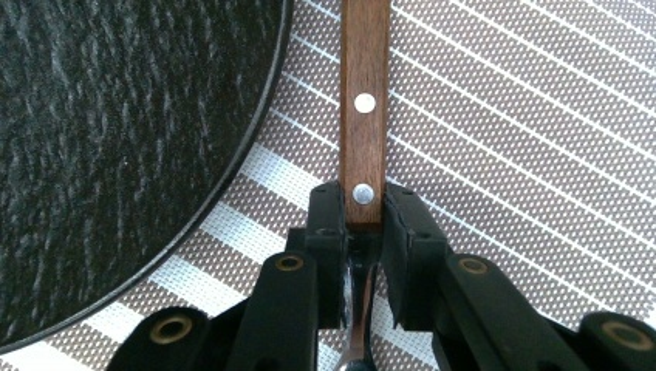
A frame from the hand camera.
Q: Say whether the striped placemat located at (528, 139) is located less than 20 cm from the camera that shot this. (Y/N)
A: Y
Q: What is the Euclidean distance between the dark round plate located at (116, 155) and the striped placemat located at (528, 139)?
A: approximately 13.0 cm
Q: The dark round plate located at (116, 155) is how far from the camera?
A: approximately 9.7 cm
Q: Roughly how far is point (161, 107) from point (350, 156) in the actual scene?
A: approximately 5.7 cm
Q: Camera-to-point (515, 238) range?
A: approximately 11.2 cm
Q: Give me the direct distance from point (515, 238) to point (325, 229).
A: approximately 7.5 cm
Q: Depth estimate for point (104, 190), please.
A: approximately 9.5 cm
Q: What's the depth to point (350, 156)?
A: approximately 9.0 cm
